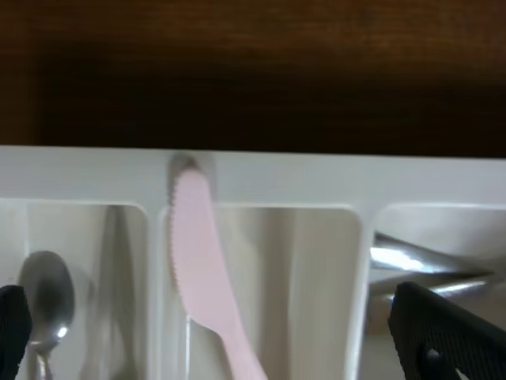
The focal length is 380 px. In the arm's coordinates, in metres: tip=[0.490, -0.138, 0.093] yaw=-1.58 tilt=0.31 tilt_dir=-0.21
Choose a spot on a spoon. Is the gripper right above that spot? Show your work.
Spoon: at (45, 281)
Going straight down, the gripper lands at: (202, 237)
Offset right in the picture ≈ -0.076 m
Offset up in the picture ≈ -0.037 m
Picture right, in the arm's axes = (cos(yaw), sin(yaw)) = (cos(-1.58), sin(-1.58)) = (-0.009, -1.000)
Picture up, in the arm's axes = (-sin(yaw), cos(yaw)) = (1.000, -0.009)
Move = offset right × picture right + offset up × picture up = -0.076 × (-0.009, -1.000) + (-0.037) × (1.000, -0.009) = (-0.036, 0.076) m
New position = tip + move = (0.490, -0.138) + (-0.036, 0.076) = (0.454, -0.062) m
Length of the move = √((-0.036)² + 0.076²) = 0.084 m
Lined up (within 0.02 m)? 0.084 ≥ 0.02, so no
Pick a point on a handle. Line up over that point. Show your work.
Handle: at (244, 362)
Going straight down, the gripper lands at: (202, 237)
Offset right in the picture ≈ 0.025 m
Offset up in the picture ≈ -0.084 m
Picture right, in the arm's axes = (cos(yaw), sin(yaw)) = (cos(-1.58), sin(-1.58)) = (-0.009, -1.000)
Picture up, in the arm's axes = (-sin(yaw), cos(yaw)) = (1.000, -0.009)
Move = offset right × picture right + offset up × picture up = 0.025 × (-0.009, -1.000) + (-0.084) × (1.000, -0.009) = (-0.084, -0.024) m
New position = tip + move = (0.490, -0.138) + (-0.084, -0.024) = (0.406, -0.162) m
Length of the move = √((-0.084)² + (-0.024)²) = 0.087 m
Already lined up (within 0.02 m)? 0.087 ≥ 0.02, so no
